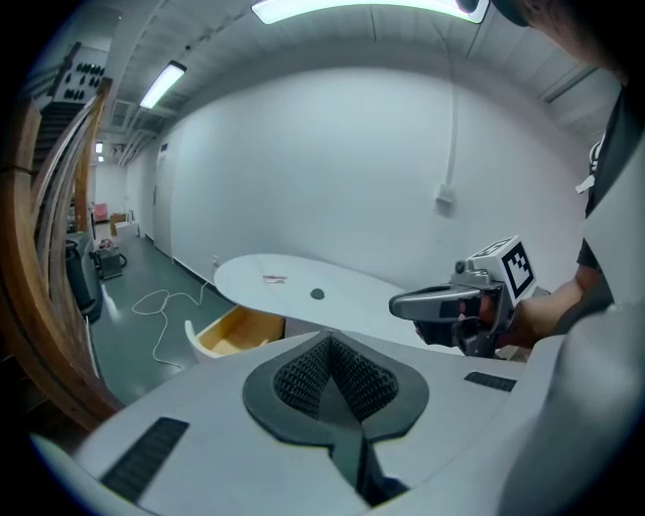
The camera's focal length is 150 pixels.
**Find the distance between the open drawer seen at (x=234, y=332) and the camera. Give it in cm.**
57.7cm or so.

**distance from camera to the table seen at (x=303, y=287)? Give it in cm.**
About 64.2cm from the camera.

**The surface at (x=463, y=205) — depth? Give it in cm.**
Close to 68.0cm.

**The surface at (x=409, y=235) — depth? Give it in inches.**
Approximately 32.2in.

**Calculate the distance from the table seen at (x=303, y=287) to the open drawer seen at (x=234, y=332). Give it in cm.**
Looks like 37.8cm.

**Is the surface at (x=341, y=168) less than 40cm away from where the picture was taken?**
Nope.

